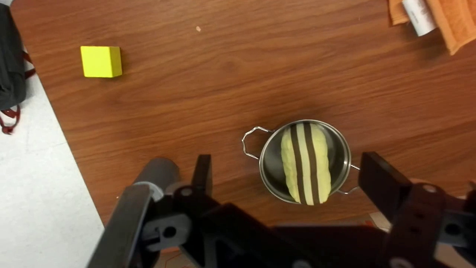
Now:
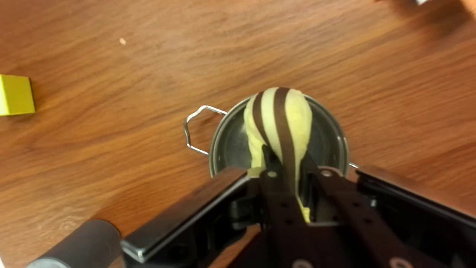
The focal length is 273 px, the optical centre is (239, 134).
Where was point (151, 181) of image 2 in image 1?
[206, 135]
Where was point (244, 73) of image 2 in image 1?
[286, 65]
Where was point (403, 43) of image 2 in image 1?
[401, 59]
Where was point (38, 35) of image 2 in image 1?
[130, 14]
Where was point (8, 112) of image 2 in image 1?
[112, 75]
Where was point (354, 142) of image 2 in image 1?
[354, 124]
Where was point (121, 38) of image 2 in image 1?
[197, 26]
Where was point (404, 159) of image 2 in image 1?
[384, 138]
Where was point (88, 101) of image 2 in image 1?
[166, 71]
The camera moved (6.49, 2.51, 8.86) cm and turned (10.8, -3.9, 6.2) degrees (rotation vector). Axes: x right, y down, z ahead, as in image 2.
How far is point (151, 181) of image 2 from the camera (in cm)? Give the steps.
Same point in image 1: (206, 135)
Lens distortion: small
With the camera's turn undone = (206, 135) rotated by (-10.8, 3.9, -6.2) degrees = (227, 190)
Parallax in x = 227 - 151 = 76 px
Pixels from centre = 227 - 239 = -12 px
Depth = (focal length * move right - pixels from centre * move ahead) / parallax = (273 * 6.49 - (-12) * 8.86) / 76 = (1771.77 - (-106.32)) / 76 = 1878.09 / 76 = 24.7 cm
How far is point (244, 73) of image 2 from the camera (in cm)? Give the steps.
Same point in image 1: (286, 65)
Lens distortion: small
With the camera's turn undone = (286, 65) rotated by (-10.8, 3.9, -6.2) degrees = (299, 112)
Parallax in x = 299 - 244 = 55 px
Pixels from centre = 299 - 239 = 60 px
Depth = (focal length * move right - pixels from centre * move ahead) / parallax = (273 * 6.49 - 60 * 8.86) / 55 = (1771.77 - 531.6) / 55 = 1240.17 / 55 = 22.5 cm
